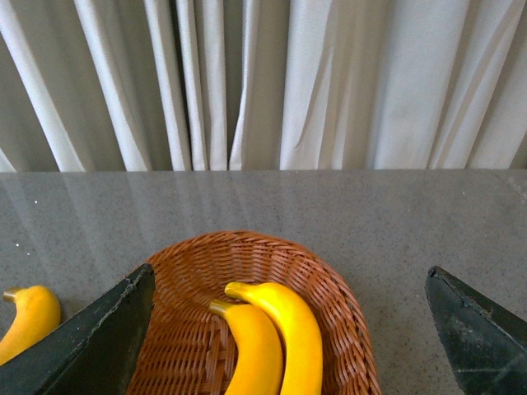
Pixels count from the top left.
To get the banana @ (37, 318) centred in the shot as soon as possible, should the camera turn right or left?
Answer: left
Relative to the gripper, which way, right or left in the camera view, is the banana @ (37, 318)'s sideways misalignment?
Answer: left
